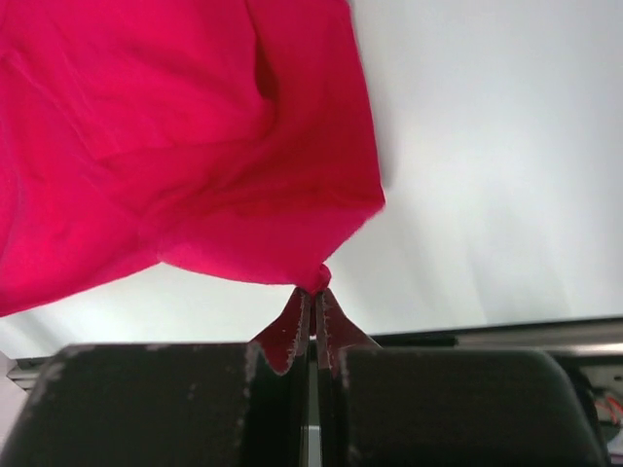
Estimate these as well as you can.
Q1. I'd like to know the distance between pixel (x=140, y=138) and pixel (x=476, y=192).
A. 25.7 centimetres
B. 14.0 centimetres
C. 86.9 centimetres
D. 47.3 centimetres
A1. A

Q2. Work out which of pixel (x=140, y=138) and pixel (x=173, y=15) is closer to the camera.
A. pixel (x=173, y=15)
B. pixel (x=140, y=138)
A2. A

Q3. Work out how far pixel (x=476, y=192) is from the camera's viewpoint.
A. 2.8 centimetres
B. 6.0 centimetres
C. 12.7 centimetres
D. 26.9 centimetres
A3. D

